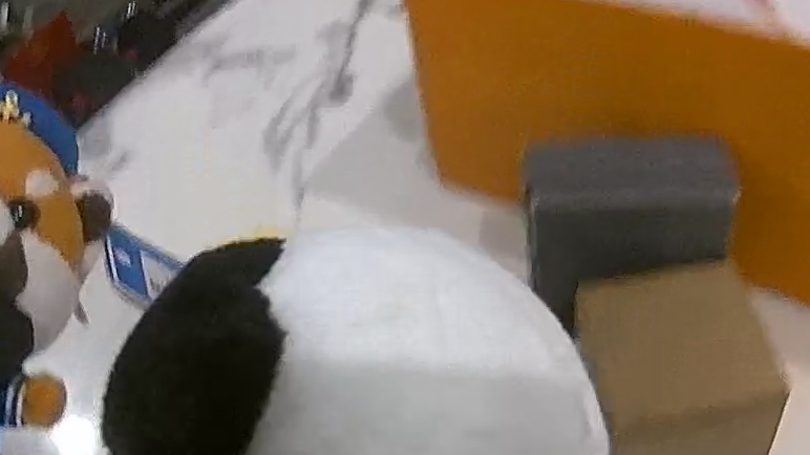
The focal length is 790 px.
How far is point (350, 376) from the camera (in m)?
0.088
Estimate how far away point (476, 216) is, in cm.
36.3
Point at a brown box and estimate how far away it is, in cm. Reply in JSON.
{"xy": [676, 349], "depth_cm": 24.4}
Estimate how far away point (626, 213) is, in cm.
25.4
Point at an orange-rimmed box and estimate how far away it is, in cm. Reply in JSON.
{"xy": [669, 18], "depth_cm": 24.1}
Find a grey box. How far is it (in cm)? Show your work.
Location: (612, 208)
Edge pixels: (528, 238), (732, 223)
Span in the image = √((732 - 528)² + (238 - 223)²) = 205 px
Physical span ≈ 7.1 cm
Depth = focal length × physical span / span in the image = 790 × 7.1 / 205 = 27.4 cm
